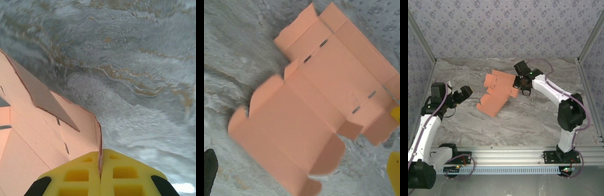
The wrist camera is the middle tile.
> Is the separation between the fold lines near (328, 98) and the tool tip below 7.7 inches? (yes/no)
no
